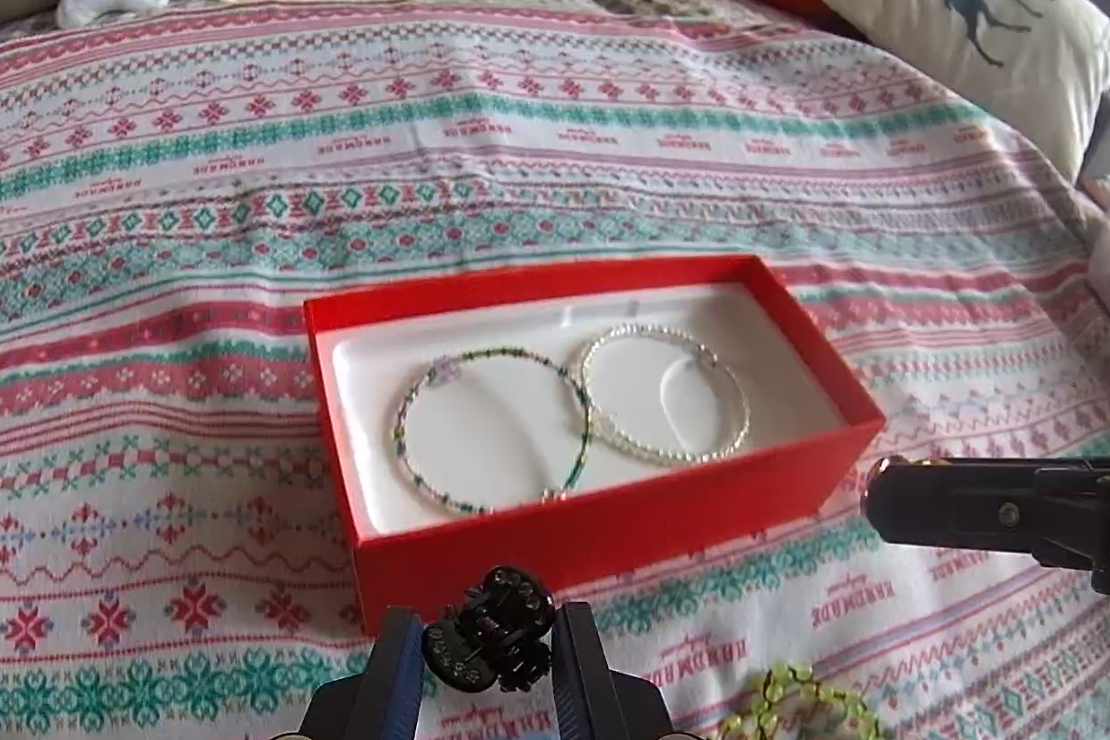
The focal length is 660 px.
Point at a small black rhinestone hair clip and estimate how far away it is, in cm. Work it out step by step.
Pixel: (481, 644)
Edge pixels: (463, 601), (535, 681)
Span in the image = √((535 − 463)² + (681 − 601)²) = 108 px
Physical span ≈ 2.1 cm
Distance = focal length × physical span / span in the image = 660 × 2.1 / 108 = 12.8 cm
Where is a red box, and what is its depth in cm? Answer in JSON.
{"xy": [595, 535], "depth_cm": 18.7}
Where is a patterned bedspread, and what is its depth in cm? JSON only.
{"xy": [63, 551], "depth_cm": 17.7}
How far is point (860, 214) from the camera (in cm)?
39.4
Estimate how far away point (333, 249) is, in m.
0.286
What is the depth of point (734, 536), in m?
0.228
